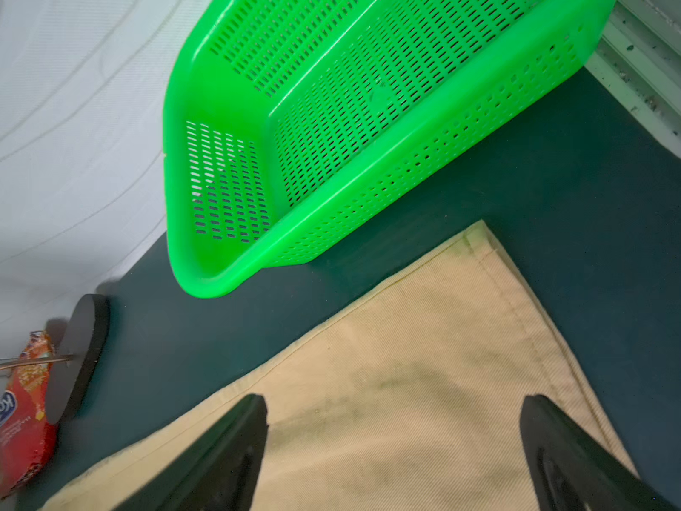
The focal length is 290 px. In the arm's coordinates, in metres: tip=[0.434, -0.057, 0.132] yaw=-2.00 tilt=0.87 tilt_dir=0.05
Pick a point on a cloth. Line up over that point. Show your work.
Cloth: at (395, 392)
Spot straight below the gripper: (466, 379)
Error right in the image ≈ -0.055 m
Error up in the image ≈ -0.012 m
Image right, in the arm's axes = (cos(yaw), sin(yaw)) = (cos(-2.00), sin(-2.00)) = (-0.416, -0.909)
Image up, in the arm's axes = (-sin(yaw), cos(yaw)) = (0.909, -0.416)
Move = error right * image right + error up * image up = -0.055 * (-0.416, -0.909) + (-0.012) * (0.909, -0.416) = (0.012, 0.055) m
New position = tip + move = (0.434, -0.057) + (0.012, 0.055) = (0.446, -0.002) m
Length of the move = sqrt(0.012^2 + 0.055^2) = 0.056 m
Lined up before the move (within 0.02 m)? 0.056 >= 0.02, so no
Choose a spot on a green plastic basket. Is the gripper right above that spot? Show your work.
Green plastic basket: at (324, 101)
Spot straight below the gripper: (466, 379)
Error right in the image ≈ -0.130 m
Error up in the image ≈ 0.260 m
Image right, in the arm's axes = (cos(yaw), sin(yaw)) = (cos(-2.00), sin(-2.00)) = (-0.416, -0.909)
Image up, in the arm's axes = (-sin(yaw), cos(yaw)) = (0.909, -0.416)
Move = error right * image right + error up * image up = -0.130 * (-0.416, -0.909) + 0.260 * (0.909, -0.416) = (0.290, 0.010) m
New position = tip + move = (0.434, -0.057) + (0.290, 0.010) = (0.724, -0.047) m
Length of the move = sqrt(0.290^2 + 0.010^2) = 0.290 m
Lined up (within 0.02 m)? 0.290 >= 0.02, so no
